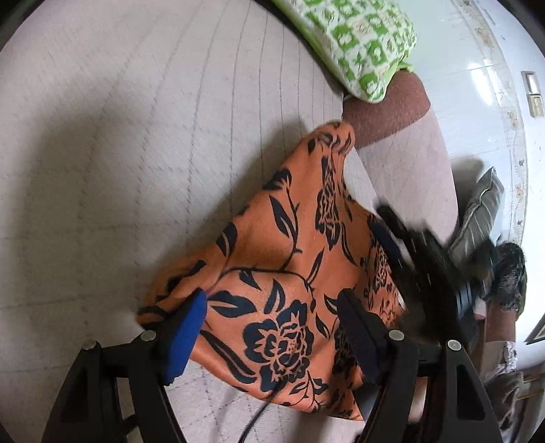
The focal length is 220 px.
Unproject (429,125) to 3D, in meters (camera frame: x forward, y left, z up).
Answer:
(0.377, -0.366, 0.230)

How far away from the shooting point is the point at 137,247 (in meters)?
0.105

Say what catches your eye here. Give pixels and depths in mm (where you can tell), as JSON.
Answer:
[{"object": "green-and-white checked pillow", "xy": [349, 42]}, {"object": "thin black cable", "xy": [256, 417]}, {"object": "grey cushion", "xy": [482, 210]}, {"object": "orange garment", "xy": [278, 260], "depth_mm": 147}, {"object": "quilted pale sofa seat", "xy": [128, 132], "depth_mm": 108}]

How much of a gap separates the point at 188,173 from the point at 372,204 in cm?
38.7

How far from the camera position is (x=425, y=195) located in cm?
44.4

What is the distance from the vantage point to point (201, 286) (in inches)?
4.21

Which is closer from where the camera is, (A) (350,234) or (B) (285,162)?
(B) (285,162)

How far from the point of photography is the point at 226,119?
17.0 centimetres

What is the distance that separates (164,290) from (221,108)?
15.0 cm

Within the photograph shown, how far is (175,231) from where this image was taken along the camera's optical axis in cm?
12.4

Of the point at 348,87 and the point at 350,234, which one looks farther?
the point at 348,87

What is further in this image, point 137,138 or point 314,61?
point 314,61

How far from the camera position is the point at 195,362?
0.104 meters

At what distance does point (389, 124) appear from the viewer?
38.2 centimetres

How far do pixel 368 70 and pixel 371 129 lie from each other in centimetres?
14.6

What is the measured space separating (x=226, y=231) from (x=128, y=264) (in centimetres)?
6.2

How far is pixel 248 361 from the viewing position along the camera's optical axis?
0.393 ft

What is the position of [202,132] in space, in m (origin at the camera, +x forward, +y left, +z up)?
(0.150, 0.052, 0.068)
